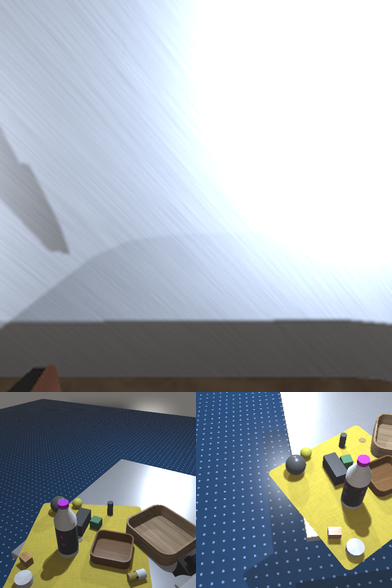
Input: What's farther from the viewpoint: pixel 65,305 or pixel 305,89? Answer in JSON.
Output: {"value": "pixel 65,305"}
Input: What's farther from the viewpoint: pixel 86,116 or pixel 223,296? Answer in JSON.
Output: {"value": "pixel 223,296"}
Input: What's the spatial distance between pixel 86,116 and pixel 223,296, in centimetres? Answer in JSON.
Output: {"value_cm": 5.9}
